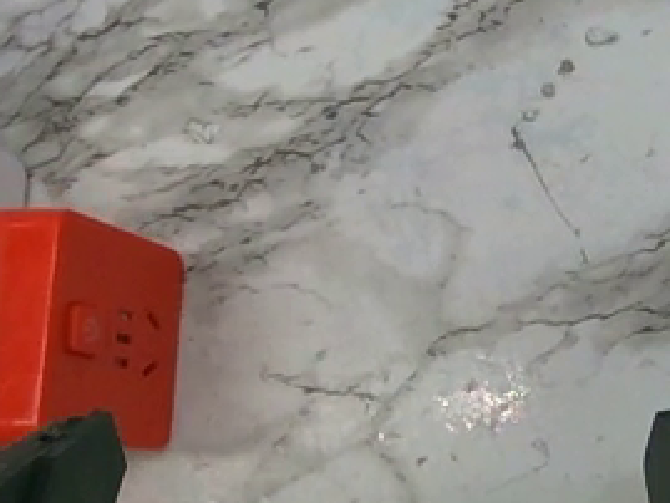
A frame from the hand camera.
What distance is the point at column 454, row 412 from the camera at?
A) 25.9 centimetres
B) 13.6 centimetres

A

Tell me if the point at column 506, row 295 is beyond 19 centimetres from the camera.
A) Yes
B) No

A

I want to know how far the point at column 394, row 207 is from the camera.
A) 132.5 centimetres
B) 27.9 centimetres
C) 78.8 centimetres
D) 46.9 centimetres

B

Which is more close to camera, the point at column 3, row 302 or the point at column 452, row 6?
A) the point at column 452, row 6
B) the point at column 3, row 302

B

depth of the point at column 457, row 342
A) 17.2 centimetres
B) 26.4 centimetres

B

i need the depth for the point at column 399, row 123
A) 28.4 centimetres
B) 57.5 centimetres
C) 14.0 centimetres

A

